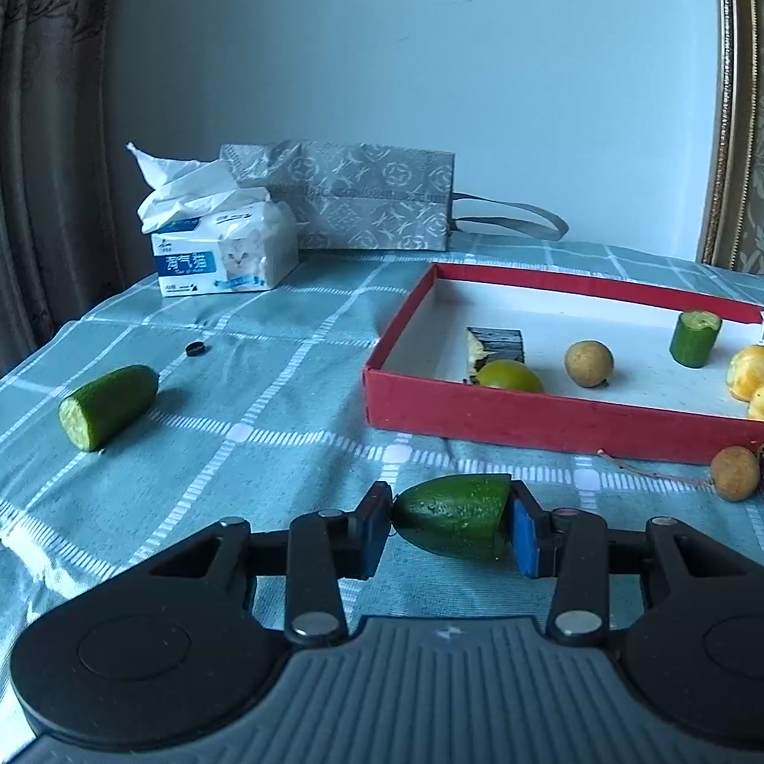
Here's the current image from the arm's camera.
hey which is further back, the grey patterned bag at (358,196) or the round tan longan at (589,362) The grey patterned bag
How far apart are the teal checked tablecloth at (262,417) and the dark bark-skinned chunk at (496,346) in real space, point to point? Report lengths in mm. 132 millimeters
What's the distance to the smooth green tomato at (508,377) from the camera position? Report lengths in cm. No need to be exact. 21 centimeters
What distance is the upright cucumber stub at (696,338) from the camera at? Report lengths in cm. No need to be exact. 28 centimeters
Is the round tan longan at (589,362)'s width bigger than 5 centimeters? No
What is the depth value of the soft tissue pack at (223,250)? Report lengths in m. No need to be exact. 0.36 meters
